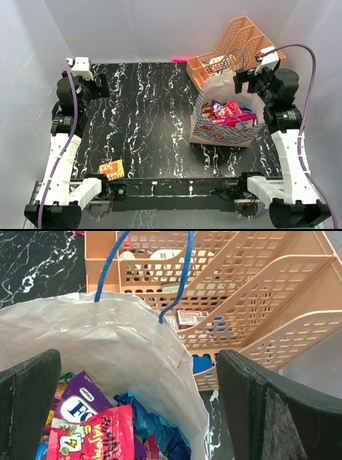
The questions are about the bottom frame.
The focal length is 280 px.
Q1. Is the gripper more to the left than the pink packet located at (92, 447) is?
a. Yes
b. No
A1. b

